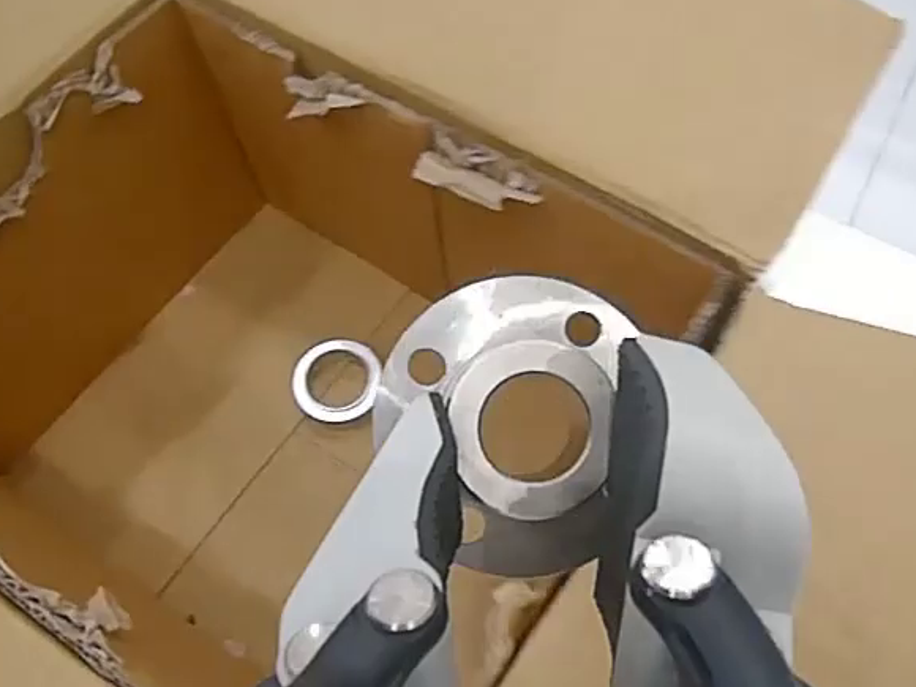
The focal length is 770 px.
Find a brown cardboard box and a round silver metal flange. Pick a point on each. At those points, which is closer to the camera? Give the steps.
Brown cardboard box: at (11, 217), depth ≈ 34.2 cm
Round silver metal flange: at (313, 408), depth ≈ 42.5 cm
Comparison: 34.2 < 42.5
Closer: brown cardboard box
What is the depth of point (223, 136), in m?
0.43
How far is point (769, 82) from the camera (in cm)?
30.1
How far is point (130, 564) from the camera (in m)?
0.40
